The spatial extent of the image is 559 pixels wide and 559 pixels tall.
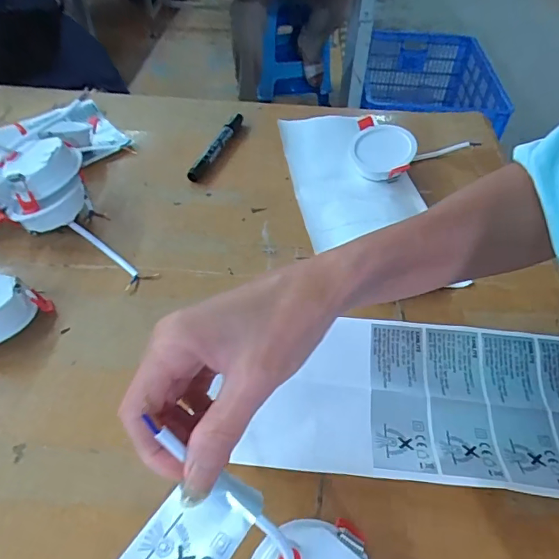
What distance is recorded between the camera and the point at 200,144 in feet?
1.82

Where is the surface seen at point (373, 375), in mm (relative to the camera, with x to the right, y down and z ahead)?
(70, 72, 346)

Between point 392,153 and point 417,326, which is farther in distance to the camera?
point 392,153

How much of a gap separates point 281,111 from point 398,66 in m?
1.74

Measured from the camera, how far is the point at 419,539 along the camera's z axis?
0.892 feet

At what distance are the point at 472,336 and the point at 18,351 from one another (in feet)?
1.15

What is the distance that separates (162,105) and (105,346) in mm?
400

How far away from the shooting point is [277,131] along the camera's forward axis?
59.0 centimetres

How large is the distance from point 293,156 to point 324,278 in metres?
0.35

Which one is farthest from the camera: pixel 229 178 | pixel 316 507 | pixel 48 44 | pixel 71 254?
pixel 48 44

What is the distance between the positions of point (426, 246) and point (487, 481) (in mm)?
150

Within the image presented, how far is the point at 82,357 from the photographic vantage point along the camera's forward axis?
34.9cm

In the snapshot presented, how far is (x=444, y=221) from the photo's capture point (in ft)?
0.91

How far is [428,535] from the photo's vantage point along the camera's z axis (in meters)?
0.27

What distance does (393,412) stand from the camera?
0.33m

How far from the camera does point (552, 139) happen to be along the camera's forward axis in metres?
0.31

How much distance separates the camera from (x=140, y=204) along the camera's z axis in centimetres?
48.7

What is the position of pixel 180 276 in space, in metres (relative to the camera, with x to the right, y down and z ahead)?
(-0.088, -0.003, 0.411)

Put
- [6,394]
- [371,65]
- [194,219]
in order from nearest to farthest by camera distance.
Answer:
[6,394]
[194,219]
[371,65]

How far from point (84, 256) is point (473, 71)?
6.472ft

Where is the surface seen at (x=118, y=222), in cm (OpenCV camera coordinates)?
(-16.1, -5.7, 46.1)

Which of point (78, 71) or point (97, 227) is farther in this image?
point (78, 71)

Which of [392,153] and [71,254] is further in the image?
[392,153]
